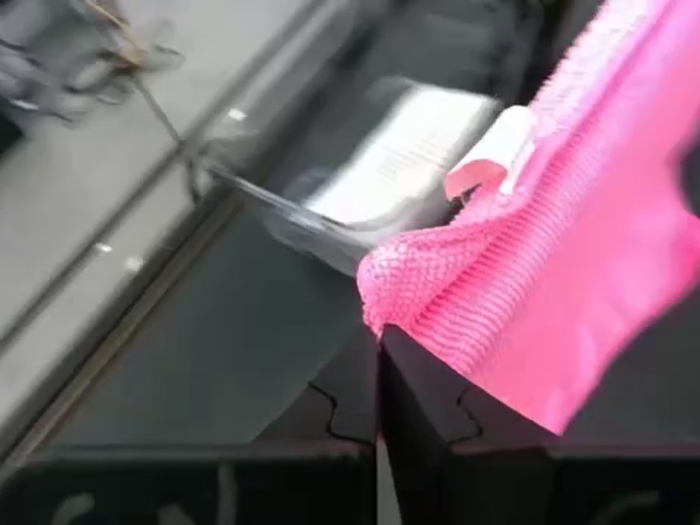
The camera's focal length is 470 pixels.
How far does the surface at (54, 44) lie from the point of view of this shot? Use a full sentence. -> From the viewpoint of this photo, the surface at (54, 44) is 220.8 cm away.
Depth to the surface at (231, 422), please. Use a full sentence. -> Relative to the camera, the surface at (231, 422) sits at a depth of 35.0 cm.
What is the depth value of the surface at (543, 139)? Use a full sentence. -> Along the camera's viewing axis, the surface at (543, 139) is 15.6 cm out.
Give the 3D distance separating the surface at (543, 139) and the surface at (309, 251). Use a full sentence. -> The distance from the surface at (543, 139) to the surface at (309, 251) is 26.2 cm.
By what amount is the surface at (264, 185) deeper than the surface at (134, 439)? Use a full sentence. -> With the surface at (134, 439) set to zero depth, the surface at (264, 185) sits at 11.3 cm.
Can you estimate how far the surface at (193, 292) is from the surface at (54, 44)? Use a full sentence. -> The distance from the surface at (54, 44) to the surface at (193, 292) is 244.5 cm.
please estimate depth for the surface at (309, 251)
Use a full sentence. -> The estimated depth of the surface at (309, 251) from the camera is 39.7 cm.
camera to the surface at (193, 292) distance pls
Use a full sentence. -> The camera is separated from the surface at (193, 292) by 42.3 cm.
